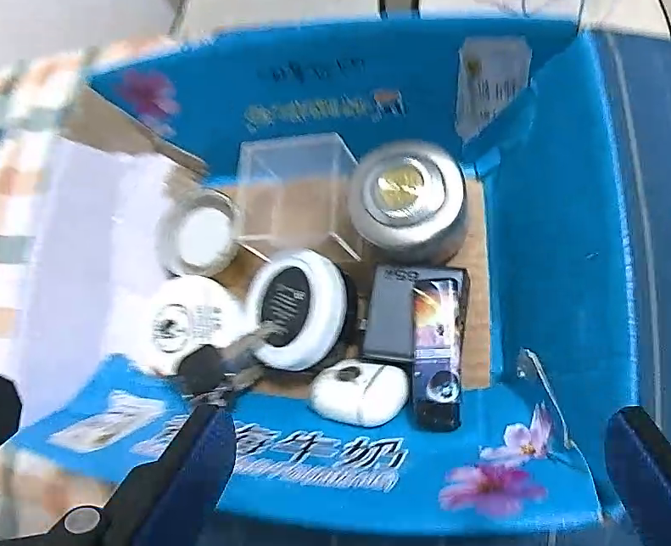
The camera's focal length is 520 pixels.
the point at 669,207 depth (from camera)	30.7 centimetres
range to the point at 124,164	37.1 centimetres
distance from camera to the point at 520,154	30.3 centimetres
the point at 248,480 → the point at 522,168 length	23.6 centimetres
